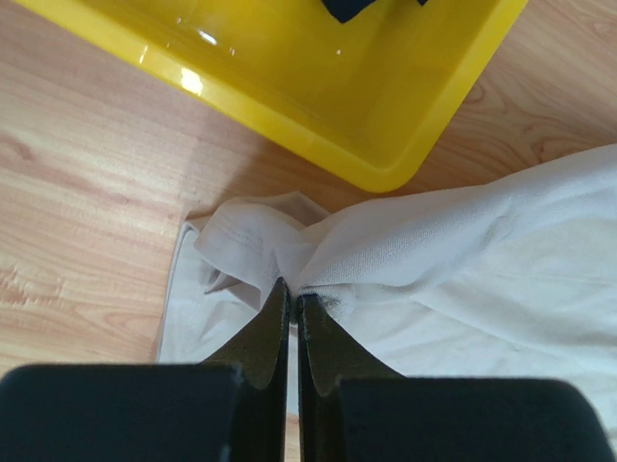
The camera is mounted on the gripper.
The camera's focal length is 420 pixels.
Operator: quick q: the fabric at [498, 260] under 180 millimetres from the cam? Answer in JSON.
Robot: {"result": false}
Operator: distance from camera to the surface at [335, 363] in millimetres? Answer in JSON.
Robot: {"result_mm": 78}
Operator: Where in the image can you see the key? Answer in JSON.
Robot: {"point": null}
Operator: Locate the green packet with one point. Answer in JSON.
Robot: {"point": null}
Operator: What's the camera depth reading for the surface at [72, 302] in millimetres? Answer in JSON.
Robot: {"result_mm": 262}
